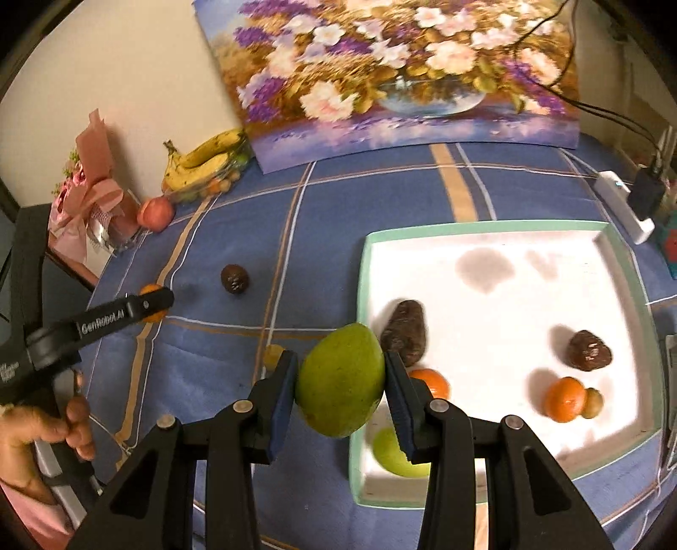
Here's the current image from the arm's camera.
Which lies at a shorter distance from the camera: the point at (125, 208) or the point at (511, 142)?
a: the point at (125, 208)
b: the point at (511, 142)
b
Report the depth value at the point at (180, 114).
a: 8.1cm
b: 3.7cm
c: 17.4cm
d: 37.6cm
d
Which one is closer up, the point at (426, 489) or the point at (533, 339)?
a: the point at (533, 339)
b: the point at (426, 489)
b
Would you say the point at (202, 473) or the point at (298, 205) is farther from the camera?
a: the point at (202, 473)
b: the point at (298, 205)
b
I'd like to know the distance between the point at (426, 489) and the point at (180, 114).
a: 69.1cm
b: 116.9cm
a
